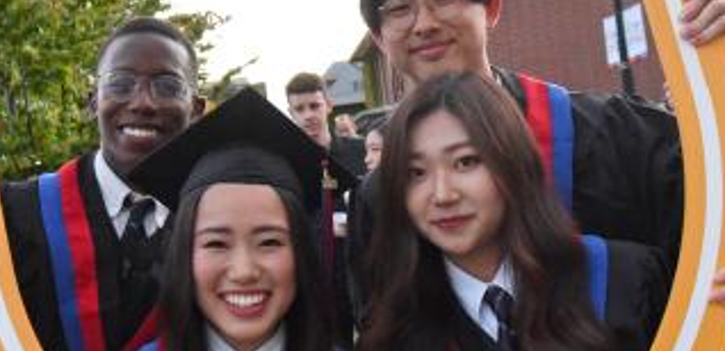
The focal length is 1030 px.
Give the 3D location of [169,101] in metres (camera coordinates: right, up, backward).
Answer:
(-0.47, 0.18, -2.47)

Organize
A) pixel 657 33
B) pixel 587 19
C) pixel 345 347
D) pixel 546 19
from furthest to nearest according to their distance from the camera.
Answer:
pixel 587 19, pixel 546 19, pixel 345 347, pixel 657 33

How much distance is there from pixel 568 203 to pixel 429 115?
45cm

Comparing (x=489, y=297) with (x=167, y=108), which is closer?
(x=489, y=297)

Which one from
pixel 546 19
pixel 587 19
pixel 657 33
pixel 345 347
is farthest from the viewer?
pixel 587 19

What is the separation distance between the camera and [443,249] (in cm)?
202

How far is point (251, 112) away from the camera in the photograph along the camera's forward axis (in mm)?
2216

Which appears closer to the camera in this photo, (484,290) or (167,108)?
(484,290)

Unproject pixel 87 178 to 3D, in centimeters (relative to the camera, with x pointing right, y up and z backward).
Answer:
(-65, -1, -242)

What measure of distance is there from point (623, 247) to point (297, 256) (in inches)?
25.3

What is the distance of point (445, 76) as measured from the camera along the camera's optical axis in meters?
2.08

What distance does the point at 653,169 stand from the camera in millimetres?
2333

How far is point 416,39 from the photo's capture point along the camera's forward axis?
2367mm

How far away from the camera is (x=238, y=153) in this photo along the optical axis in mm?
2139

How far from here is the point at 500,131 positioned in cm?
196

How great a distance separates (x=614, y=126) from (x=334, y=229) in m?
0.69

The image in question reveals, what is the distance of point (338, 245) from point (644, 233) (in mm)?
689

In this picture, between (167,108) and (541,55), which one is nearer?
(167,108)

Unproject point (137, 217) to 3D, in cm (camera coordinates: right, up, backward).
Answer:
(-53, -10, -239)

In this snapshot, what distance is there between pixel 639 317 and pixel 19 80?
14.1ft

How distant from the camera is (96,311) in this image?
7.40 ft

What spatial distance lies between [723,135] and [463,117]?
47 centimetres

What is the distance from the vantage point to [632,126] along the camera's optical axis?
2381 millimetres
